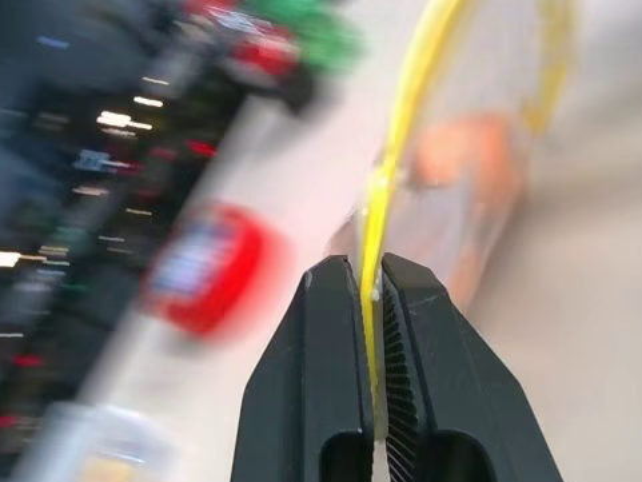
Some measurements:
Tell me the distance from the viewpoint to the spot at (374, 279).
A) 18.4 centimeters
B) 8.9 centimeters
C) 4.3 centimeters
B
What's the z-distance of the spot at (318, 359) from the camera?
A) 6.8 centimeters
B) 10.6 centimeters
A
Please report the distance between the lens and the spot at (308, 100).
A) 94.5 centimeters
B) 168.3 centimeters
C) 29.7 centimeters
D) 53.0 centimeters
D
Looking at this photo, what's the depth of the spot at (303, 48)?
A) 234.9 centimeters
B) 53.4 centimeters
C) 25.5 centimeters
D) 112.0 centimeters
B
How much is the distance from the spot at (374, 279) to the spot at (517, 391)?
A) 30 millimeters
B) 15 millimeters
A
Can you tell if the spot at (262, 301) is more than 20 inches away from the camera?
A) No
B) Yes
A
